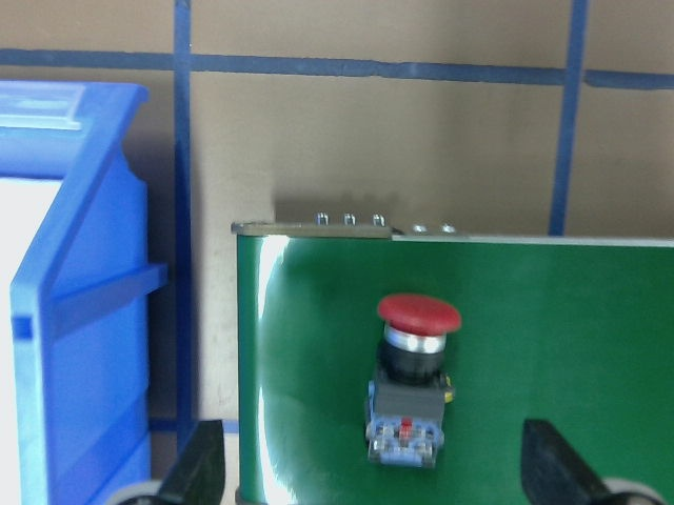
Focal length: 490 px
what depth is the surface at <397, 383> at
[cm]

24.0 centimetres

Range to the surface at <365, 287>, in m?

0.248 metres

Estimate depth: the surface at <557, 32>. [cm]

29.6 centimetres

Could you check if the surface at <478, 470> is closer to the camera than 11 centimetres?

no

